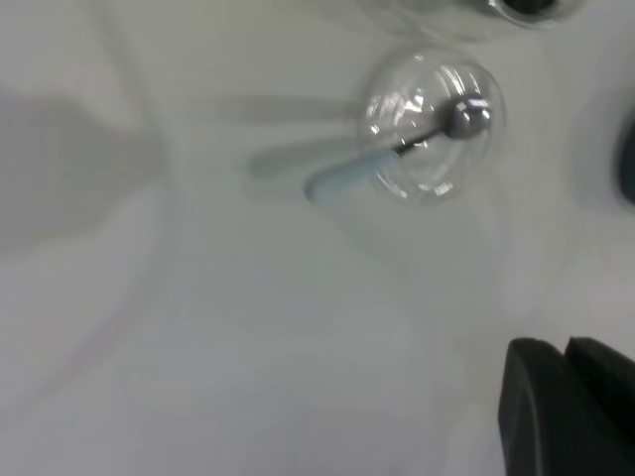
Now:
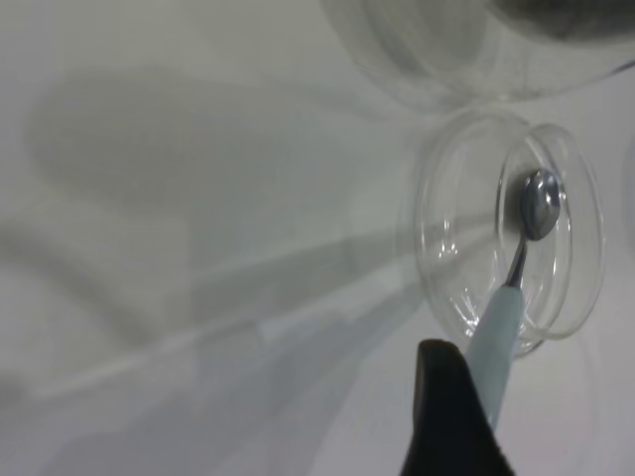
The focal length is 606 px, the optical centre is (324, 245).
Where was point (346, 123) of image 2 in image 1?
[329, 31]
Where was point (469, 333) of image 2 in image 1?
[384, 181]
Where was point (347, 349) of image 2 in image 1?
[295, 160]
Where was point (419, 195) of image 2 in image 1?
[370, 86]
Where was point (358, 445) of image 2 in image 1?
[289, 213]
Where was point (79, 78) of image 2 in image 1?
out of view
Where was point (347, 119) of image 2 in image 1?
[330, 29]
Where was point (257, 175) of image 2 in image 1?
[263, 49]
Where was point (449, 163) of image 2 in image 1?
[401, 71]
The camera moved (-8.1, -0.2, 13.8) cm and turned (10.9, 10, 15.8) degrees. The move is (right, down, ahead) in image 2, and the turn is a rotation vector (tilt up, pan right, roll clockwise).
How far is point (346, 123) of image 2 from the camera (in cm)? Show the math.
In image 1: (329, 31)
Lens distortion: small
Corrected for the turn = (329, 31) rotated by (-10.9, -10, -15.8) degrees = (184, 171)
Disparity in x = 184 - 346 = -162 px
Pixels from centre = 184 - 324 = -140 px
Depth = (focal length * move right - pixels from centre * move ahead) / disparity = (606 * (-8.1) - (-140) * 13.8) / (-162) = (-4908.6 - (-1932)) / (-162) = -2976.6 / (-162) = 18.4 cm
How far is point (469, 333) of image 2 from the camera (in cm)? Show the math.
In image 1: (384, 181)
Lens distortion: small
Corrected for the turn = (384, 181) rotated by (-10.9, -10, -15.8) degrees = (275, 296)
Disparity in x = 275 - 469 = -194 px
Pixels from centre = 275 - 324 = -49 px
Depth = (focal length * move right - pixels from centre * move ahead) / disparity = (606 * (-8.1) - (-49) * 13.8) / (-194) = (-4908.6 - (-676.2)) / (-194) = -4232.4 / (-194) = 21.8 cm
